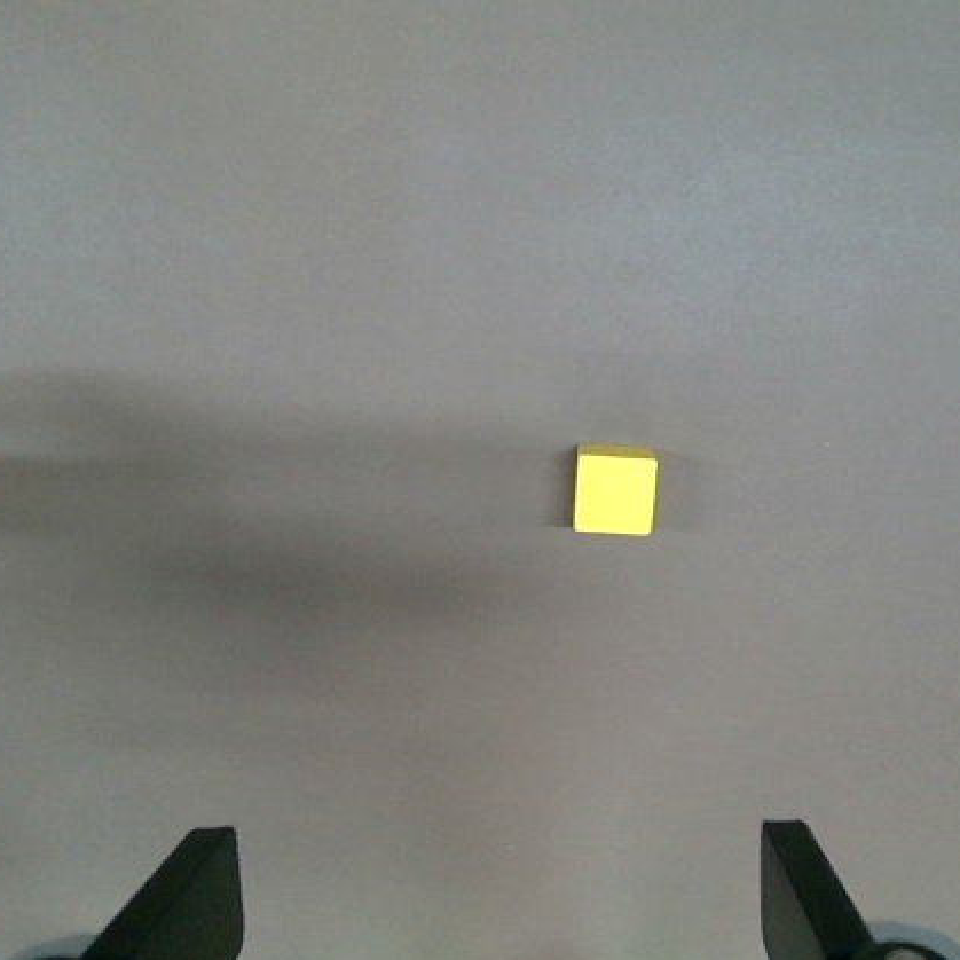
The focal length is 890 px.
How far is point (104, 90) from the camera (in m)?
0.550
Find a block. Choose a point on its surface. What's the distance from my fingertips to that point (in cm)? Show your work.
Where the fingertips would meet: at (501, 839), depth ≈ 16.4 cm
Block: at (617, 491), depth ≈ 55.5 cm
Forward = object depth − fingertip depth = 55.5 − 16.4 = 39.1 cm
Right of the fingertips ≈ 4.6 cm
Down from the fingertips ≈ -7.6 cm
Distance = √(forward² + right² + down²) = √(39.1² + 4.6² + (-7.6)²) = 40.1 cm
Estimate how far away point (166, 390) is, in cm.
59.5
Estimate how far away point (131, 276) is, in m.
0.577
